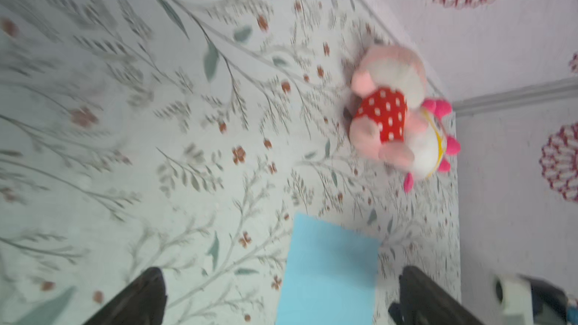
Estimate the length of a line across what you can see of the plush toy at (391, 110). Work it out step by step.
Physical size ~ 20.7 cm
Opposite edges: (360, 63), (433, 172)
Size in pixels = sqrt((433 - 360)**2 + (172 - 63)**2) = 131 px
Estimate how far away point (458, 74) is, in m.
0.68
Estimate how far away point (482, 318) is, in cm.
63.8
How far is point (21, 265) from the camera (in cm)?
14.9
